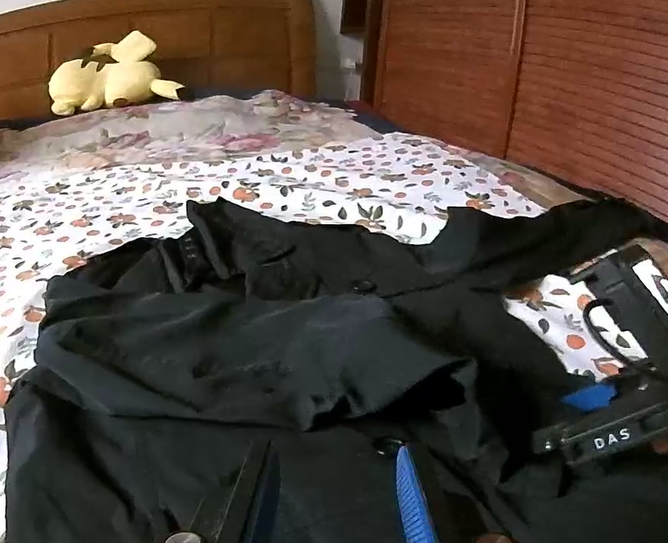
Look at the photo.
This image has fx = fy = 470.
(1) From where this photo was taken, how far away is the wooden headboard seen at (x=239, y=43)? (in metres)
Solution: 1.655 m
(2) Is it the case that the large black button-front coat seen at (x=263, y=366) lies farther from the camera than the point at (x=526, y=289)? Yes or no?
Solution: no
(3) Between the point at (x=184, y=296) and the point at (x=286, y=405), what's closest to the camera?
Solution: the point at (x=286, y=405)
(4) Estimate the camera's range to the point at (x=588, y=456). (in metres)
Solution: 0.216 m
(5) Report the depth value at the point at (x=81, y=529). (in metres)
Solution: 0.195 m
(6) What depth would a depth sensor at the camera report for the point at (x=603, y=114)? (in metres)
Solution: 0.918 m
